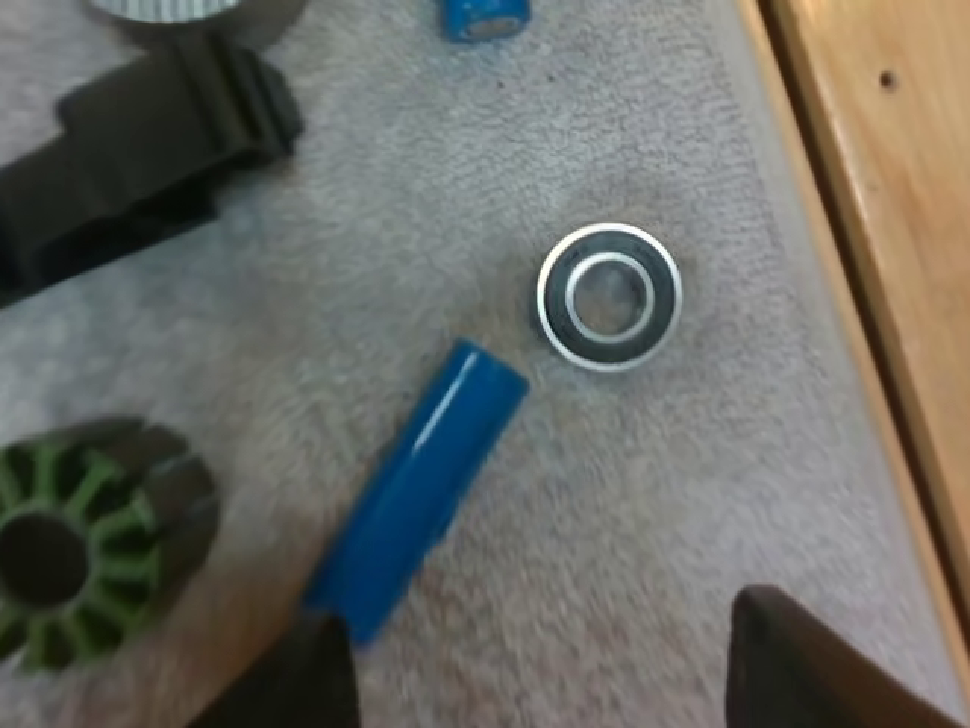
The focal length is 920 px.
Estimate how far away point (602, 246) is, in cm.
19.1
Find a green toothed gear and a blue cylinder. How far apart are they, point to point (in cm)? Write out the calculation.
Green toothed gear: pixel (85, 564), depth ~ 15.1 cm
Blue cylinder: pixel (405, 508), depth ~ 18.3 cm
Offset in the image plane ~ 4.8 cm
Depth offset = 18.3 - 15.1 = 3.2 cm
Total distance = sqrt(offset in the image plane**2 + depth offset**2) = sqrt(4.8**2 + 3.2**2) = 5.8 cm
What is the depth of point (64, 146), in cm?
15.5
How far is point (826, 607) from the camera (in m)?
0.201
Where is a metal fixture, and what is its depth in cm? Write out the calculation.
Position in the image: (600, 246)
Edges: (608, 223), (608, 370)
Size in pixels = 370 - 223 = 147 px
Real size ~ 3.0 cm
Distance from the camera = focal length * real size / size in pixels = 920 * 3.0 / 147 = 18.8 cm
